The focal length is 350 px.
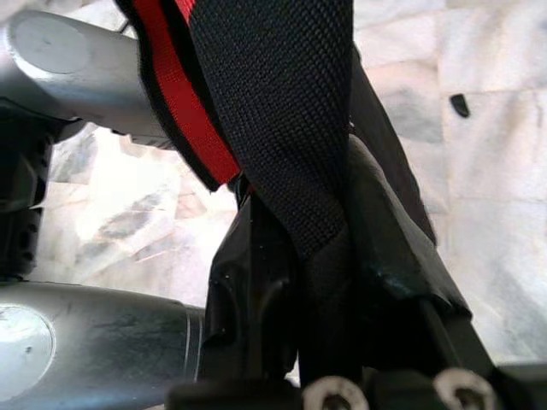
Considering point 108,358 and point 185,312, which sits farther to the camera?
point 185,312

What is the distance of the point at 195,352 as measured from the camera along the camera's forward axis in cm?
26.0

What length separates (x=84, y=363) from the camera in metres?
0.212

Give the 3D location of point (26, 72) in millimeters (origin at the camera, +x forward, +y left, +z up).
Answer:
(244, 176, 91)

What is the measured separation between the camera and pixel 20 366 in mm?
197

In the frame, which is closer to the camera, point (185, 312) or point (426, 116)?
point (185, 312)

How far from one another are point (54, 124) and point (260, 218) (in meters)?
0.288

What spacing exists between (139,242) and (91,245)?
0.177m

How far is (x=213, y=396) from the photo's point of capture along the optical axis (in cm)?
5.8

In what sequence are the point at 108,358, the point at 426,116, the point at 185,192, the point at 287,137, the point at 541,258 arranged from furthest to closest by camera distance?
the point at 185,192 > the point at 426,116 > the point at 541,258 > the point at 108,358 > the point at 287,137

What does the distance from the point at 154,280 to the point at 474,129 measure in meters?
0.928

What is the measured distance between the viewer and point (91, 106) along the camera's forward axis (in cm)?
27.2

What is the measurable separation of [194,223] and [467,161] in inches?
28.71

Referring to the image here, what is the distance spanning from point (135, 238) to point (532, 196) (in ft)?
3.377

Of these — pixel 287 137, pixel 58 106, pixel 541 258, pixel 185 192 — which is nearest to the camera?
pixel 287 137

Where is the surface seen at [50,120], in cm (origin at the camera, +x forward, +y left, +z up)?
(27.6, 18.0, 6.5)

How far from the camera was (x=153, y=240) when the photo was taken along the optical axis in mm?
1018

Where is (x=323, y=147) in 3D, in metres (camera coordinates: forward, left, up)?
(0.059, -0.008, 0.009)

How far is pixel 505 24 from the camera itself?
881 mm

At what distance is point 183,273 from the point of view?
960 mm

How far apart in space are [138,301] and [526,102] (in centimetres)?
94.4

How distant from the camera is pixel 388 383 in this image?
0.061 metres

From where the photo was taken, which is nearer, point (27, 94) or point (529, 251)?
point (27, 94)
